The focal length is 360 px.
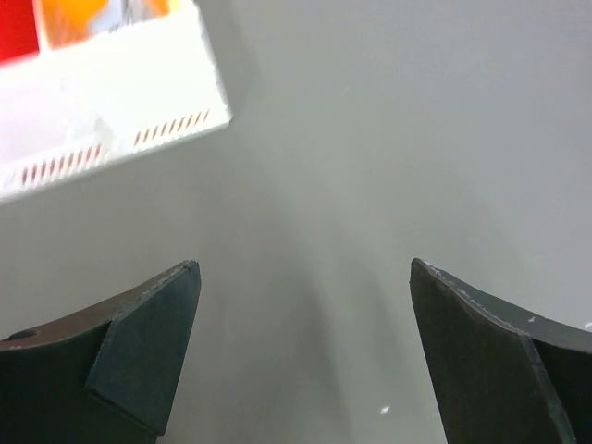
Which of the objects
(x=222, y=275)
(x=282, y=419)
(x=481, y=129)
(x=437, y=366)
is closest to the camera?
(x=437, y=366)

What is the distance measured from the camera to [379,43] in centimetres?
30.4

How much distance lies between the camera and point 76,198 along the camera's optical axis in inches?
10.08

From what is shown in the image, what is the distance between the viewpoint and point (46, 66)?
18.8cm

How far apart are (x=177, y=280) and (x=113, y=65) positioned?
0.148 meters

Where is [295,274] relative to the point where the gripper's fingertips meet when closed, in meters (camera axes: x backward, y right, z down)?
(-0.078, -0.004, 0.013)

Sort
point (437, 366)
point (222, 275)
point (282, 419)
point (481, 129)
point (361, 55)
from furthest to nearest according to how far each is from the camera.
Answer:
point (361, 55)
point (481, 129)
point (222, 275)
point (282, 419)
point (437, 366)

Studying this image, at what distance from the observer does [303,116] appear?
27.7 cm

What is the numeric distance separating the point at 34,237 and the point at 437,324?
26.2cm

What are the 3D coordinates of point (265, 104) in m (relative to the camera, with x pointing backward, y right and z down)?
(-0.283, -0.028, -0.093)

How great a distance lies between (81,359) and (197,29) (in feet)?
0.622

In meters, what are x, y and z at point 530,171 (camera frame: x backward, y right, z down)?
(-0.250, 0.161, -0.036)

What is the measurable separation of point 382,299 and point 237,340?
0.090 metres

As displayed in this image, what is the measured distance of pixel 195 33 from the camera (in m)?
0.204

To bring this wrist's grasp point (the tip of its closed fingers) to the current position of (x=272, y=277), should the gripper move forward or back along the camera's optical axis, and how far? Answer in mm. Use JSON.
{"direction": "forward", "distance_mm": 78}

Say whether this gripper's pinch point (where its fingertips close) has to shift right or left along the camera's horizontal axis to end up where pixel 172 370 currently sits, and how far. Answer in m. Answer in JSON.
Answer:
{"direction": "left", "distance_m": 0.044}

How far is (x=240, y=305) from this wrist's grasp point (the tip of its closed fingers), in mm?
87

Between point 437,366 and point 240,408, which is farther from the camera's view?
point 240,408

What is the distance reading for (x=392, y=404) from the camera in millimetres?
195

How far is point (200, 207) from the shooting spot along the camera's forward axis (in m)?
0.249

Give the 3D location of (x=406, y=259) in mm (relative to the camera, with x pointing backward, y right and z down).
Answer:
(-228, 67, 23)

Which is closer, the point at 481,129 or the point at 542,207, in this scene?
the point at 542,207

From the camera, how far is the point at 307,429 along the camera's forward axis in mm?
192

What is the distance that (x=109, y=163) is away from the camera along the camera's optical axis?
266mm

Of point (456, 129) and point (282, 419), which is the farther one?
point (456, 129)

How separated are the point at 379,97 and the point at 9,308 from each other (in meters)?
0.294

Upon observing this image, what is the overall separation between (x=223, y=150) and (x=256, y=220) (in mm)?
64
